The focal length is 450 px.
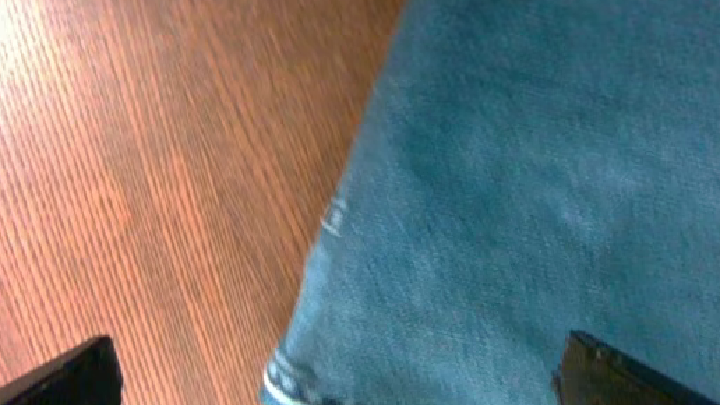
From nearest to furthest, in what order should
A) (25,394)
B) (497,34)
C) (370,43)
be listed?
(25,394) < (497,34) < (370,43)

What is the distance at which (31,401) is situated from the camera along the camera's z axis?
67mm

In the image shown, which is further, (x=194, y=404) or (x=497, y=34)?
(x=194, y=404)

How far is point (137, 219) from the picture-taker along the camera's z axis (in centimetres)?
17.2

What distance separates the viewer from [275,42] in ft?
0.568

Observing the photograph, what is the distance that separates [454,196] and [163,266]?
0.374ft

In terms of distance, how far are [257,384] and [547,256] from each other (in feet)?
0.403

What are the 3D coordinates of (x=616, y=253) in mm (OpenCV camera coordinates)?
(89, 18, 161)

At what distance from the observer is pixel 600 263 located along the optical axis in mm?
162

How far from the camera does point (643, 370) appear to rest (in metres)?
0.076

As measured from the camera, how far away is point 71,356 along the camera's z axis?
7.9 cm

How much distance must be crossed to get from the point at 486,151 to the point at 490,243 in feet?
0.104

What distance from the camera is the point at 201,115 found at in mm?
171

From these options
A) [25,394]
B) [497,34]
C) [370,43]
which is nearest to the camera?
[25,394]

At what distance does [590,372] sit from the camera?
0.280 feet

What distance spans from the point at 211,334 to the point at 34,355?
68mm

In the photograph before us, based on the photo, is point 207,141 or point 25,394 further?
point 207,141

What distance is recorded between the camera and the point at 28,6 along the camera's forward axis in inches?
6.24

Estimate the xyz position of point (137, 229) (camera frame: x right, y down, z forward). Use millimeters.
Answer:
(-87, 11, 172)

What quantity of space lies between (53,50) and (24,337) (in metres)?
0.110

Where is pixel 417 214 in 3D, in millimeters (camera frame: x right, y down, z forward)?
(20, 4, 157)

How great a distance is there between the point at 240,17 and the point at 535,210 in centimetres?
12.9

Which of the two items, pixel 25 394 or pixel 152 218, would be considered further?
pixel 152 218
